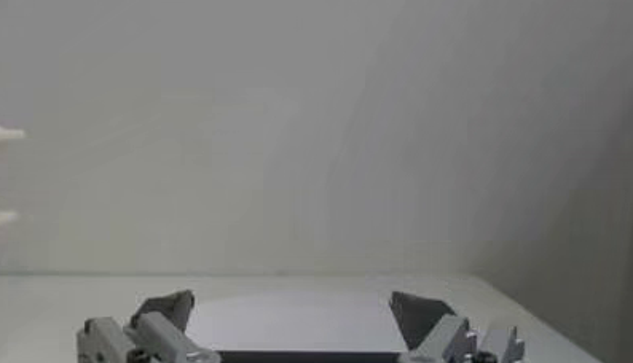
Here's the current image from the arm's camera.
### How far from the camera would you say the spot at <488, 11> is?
roughly 68 cm

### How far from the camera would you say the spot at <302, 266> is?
roughly 70 cm

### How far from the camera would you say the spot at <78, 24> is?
roughly 62 cm

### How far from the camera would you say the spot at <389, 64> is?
roughly 68 cm

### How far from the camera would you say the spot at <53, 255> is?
roughly 65 cm

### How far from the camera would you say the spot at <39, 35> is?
roughly 62 cm

